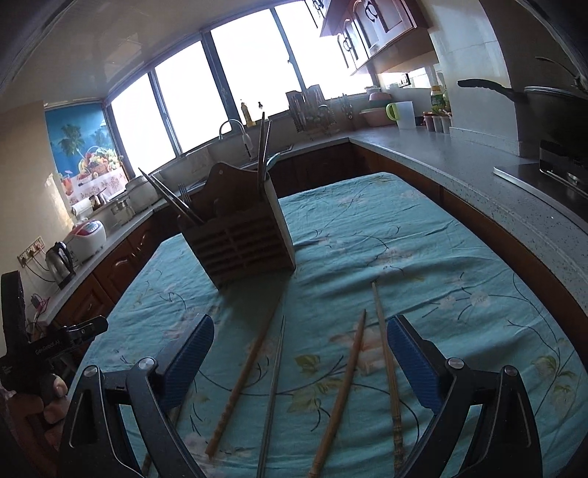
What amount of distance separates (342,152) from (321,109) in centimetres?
45.6

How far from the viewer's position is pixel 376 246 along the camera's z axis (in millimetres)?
323

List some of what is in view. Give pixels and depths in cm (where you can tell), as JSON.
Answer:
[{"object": "wooden utensil holder", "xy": [242, 238], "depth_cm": 31.6}, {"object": "black wok", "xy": [551, 106]}, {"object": "speckled grey counter", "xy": [479, 173], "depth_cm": 31.4}]

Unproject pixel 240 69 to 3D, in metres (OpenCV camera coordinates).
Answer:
(-0.511, -1.603, 1.455)

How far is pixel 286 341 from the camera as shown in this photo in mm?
235

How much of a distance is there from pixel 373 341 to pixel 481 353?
11.0cm

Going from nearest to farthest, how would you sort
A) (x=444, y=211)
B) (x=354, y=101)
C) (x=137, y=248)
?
(x=444, y=211) → (x=137, y=248) → (x=354, y=101)

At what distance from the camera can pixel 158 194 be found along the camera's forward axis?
174.3 centimetres

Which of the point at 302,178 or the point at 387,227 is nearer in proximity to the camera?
the point at 387,227

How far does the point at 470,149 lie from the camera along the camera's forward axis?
0.448 meters

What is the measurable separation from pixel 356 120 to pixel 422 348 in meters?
1.711

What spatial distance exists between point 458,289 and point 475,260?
0.059 m

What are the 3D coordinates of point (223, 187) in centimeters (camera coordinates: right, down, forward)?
(-11.9, -10.2, 33.2)

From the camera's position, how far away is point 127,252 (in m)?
1.083

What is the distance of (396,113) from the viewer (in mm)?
956

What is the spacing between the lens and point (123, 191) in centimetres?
176.3

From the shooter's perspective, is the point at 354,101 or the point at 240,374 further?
the point at 354,101

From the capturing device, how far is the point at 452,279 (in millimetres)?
222
